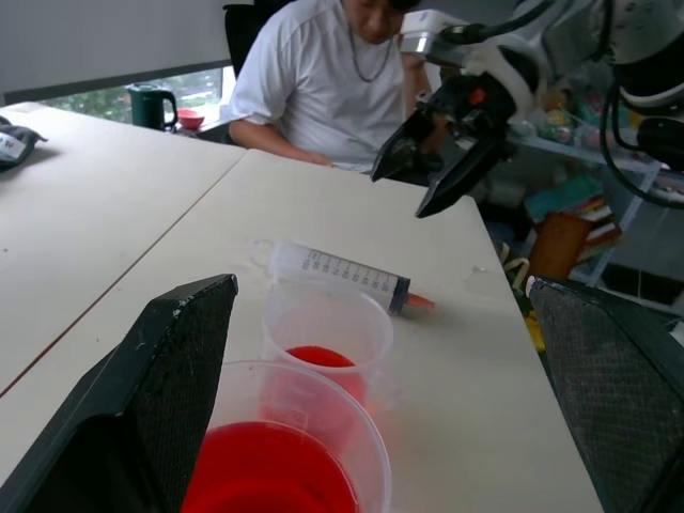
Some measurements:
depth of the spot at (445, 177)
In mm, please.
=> Close to 306 mm.
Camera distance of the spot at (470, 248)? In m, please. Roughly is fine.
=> About 0.54 m from the camera.
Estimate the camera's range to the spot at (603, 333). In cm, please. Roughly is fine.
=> The spot at (603, 333) sits about 7 cm away.
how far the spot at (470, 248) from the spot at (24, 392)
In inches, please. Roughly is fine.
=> My estimate is 18 in.
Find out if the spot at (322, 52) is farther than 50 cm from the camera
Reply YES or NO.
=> YES
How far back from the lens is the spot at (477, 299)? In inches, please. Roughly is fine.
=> Depth: 17 in.
